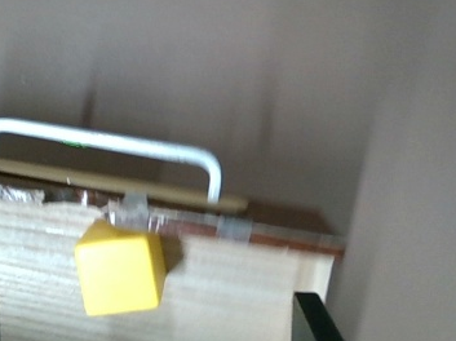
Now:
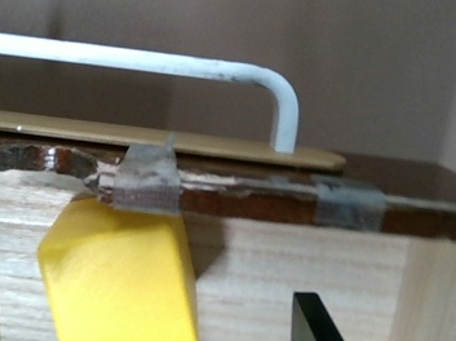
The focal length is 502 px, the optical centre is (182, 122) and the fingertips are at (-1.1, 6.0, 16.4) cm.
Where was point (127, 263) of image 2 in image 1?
[121, 258]
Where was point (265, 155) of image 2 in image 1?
[200, 203]
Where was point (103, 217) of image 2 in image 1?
[110, 232]
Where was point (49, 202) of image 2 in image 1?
[81, 222]
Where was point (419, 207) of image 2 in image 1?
[268, 233]
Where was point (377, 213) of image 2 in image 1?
[247, 235]
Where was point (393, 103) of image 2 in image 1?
[317, 164]
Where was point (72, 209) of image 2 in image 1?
[94, 227]
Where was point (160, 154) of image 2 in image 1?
[140, 199]
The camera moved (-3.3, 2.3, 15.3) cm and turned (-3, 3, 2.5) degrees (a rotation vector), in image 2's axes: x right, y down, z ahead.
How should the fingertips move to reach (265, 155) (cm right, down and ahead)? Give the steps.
Match in image 1: (200, 203)
Lens distortion: small
Without the rotation = (200, 203) rotated by (3, -3, -2.5) degrees = (177, 176)
Disparity in x = 177 - 265 = -88 px
Pixels from centre = 177 - 182 = -5 px
Depth = (focal length * move right - pixels from centre * move ahead) / disparity = (502 * (-3.3) - (-5) * 15.3) / (-88) = (-1656.6 - (-76.5)) / (-88) = -1580.1 / (-88) = 18.0 cm
Right of the camera = (x - centre x) * depth / focal length = (265 - 182) * 18.0 / 502 = 3.0 cm
Down from the camera = (y - centre y) * depth / focal length = (155 - 122) * 18.0 / 502 = 1.2 cm
Offset = (right, down, depth) - fingertips = (3.0, 1.2, 18.0) - (-1.1, 6.0, 16.4) = (4.1, -4.8, 1.6) cm
Between the fingers? no
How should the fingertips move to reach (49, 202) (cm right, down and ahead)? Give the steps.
Match in image 1: (81, 222)
Lens distortion: small
Without the rotation = (81, 222) rotated by (3, -3, -2.5) degrees = (58, 201)
Disparity in x = 58 - 49 = 9 px, too small to triangulate
Depth ~ 22.5 cm
Right of the camera = (x - centre x) * depth / focal length = (49 - 182) * 22.5 / 502 = -6.0 cm
Down from the camera = (y - centre y) * depth / focal length = (202 - 122) * 22.5 / 502 = 3.6 cm
Offset = (right, down, depth) - fingertips = (-6.0, 3.6, 22.5) - (-1.1, 6.0, 16.4) = (-4.9, -2.4, 6.1) cm
Between the fingers? no
